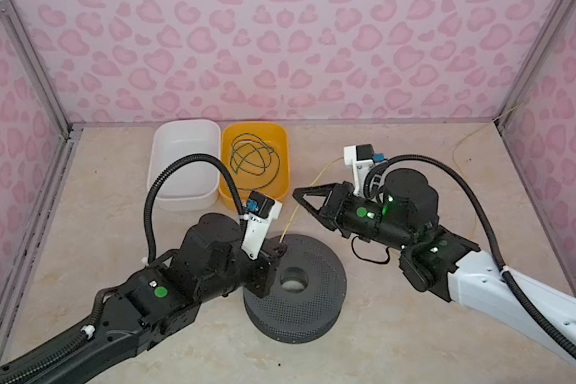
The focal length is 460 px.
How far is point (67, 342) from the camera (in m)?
0.480
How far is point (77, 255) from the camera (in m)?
0.997
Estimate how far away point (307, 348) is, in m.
0.864
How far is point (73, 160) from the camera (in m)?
1.172
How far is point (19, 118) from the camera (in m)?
1.069
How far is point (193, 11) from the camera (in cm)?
102.1
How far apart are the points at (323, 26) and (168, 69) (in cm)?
39.0
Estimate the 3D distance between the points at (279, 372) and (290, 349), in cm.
4.4
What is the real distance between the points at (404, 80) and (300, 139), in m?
0.303
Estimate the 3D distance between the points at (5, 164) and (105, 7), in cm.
41.2
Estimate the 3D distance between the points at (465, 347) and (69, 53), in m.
1.060
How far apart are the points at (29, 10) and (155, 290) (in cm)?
76.1
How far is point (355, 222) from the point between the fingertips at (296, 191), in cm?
12.4
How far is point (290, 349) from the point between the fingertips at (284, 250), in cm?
22.8
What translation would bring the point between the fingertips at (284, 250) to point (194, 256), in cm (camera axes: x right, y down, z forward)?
-12.1, -3.0, -19.6
